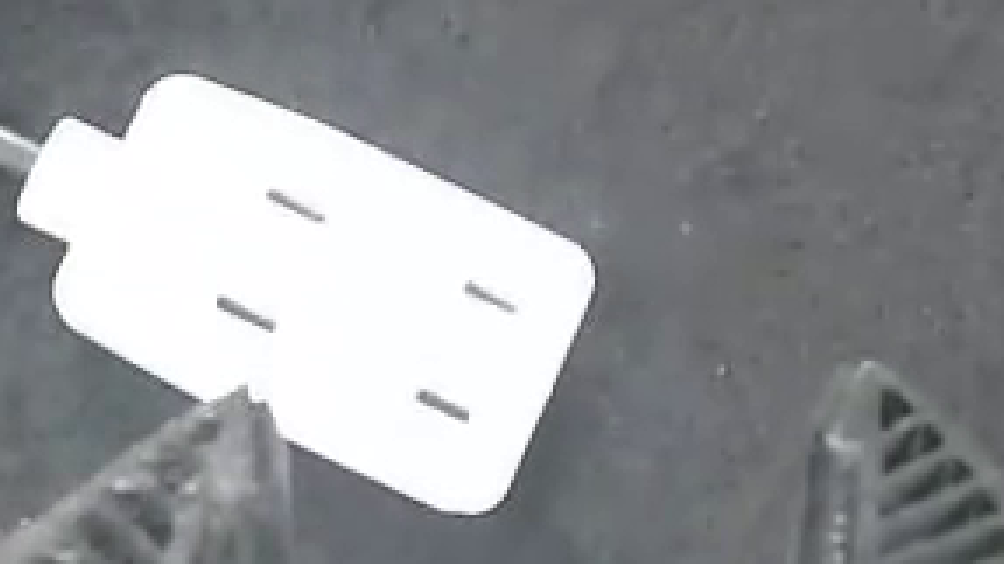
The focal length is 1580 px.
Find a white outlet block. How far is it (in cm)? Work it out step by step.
Pixel: (320, 285)
Opposite edges: (40, 157), (547, 395)
Size in the image = sqrt((547 - 40)^2 + (395 - 157)^2) = 560 px
Physical size ≈ 5.7 cm
Distance from the camera = focal length * physical size / size in the image = 1580 * 5.7 / 560 = 16.1 cm
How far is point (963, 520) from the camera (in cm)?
11.1
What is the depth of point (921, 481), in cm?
11.5
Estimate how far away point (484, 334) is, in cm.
16.0
